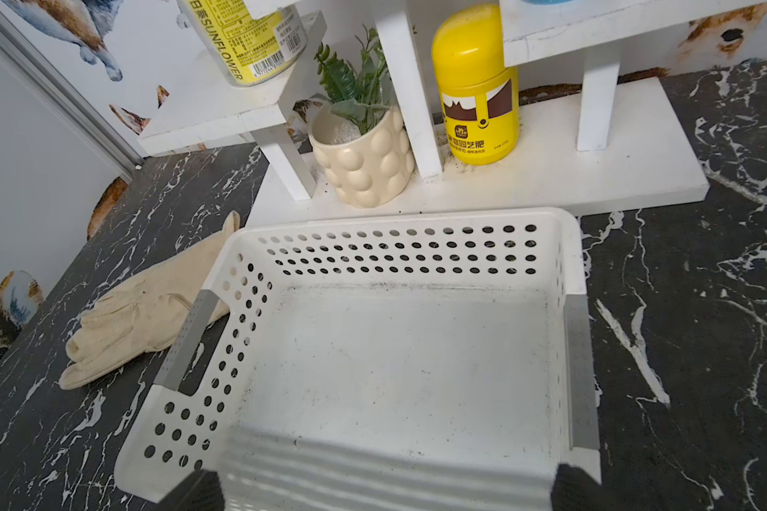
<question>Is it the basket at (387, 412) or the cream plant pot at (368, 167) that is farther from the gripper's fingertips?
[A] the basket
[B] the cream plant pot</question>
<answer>[B]</answer>
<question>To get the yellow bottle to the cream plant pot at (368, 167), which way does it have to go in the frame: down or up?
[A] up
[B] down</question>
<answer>[B]</answer>
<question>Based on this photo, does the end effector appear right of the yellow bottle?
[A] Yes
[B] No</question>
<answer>[B]</answer>
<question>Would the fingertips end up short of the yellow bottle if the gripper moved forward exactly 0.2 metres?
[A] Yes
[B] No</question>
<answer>[A]</answer>
